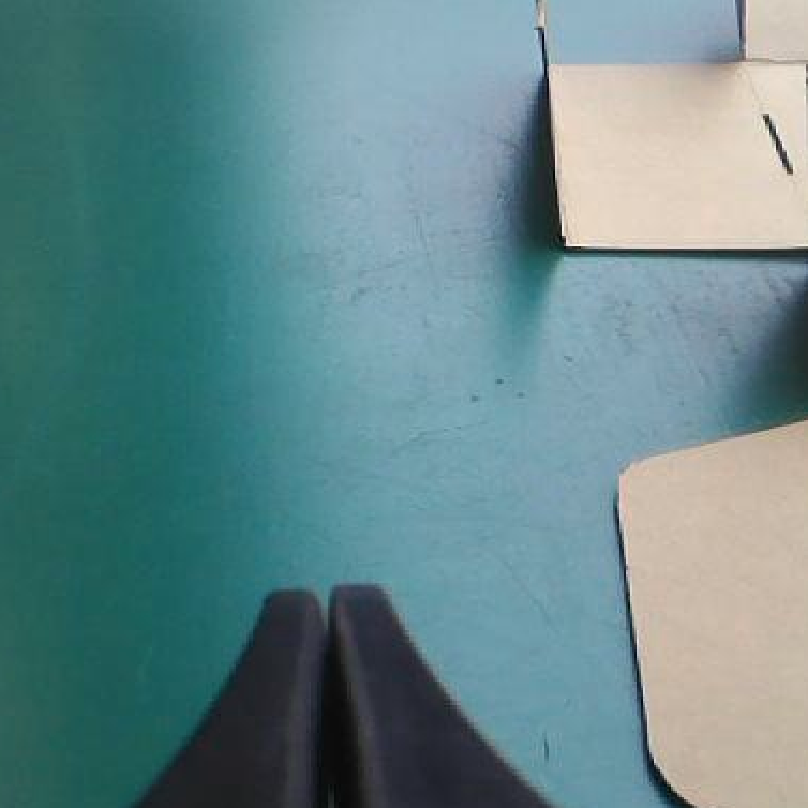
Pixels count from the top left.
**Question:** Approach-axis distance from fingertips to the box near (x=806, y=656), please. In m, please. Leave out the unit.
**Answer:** 0.150

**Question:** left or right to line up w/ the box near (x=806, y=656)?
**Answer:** right

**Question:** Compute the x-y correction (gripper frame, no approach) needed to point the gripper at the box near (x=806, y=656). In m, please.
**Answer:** 0.137 to the right, 0.104 down

